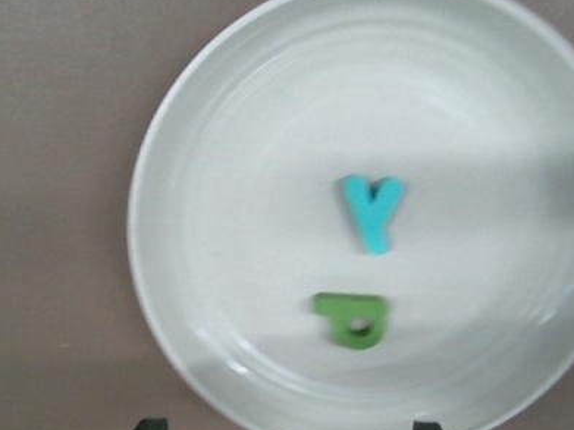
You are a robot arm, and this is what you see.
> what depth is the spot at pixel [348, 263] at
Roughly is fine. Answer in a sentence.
In this image, the depth of the spot at pixel [348, 263] is roughly 25 centimeters.
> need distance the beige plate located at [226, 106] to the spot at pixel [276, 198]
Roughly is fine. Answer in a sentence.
The straight-line distance between the beige plate located at [226, 106] and the spot at pixel [276, 198] is 4 centimeters.
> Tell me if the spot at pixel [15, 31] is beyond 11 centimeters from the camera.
yep
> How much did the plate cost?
I can't tell the plate's price from a photo.
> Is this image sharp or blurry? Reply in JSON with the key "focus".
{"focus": "blurry"}
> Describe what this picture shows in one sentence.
A pale round plate on a brownish surface holds two small letter-shaped pieces, a light blue Y and a green one that looks like a P turned on its side.
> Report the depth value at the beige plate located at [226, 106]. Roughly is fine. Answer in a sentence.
The depth of the beige plate located at [226, 106] is 23 centimeters.
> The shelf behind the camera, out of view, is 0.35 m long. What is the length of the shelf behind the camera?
0.35 m
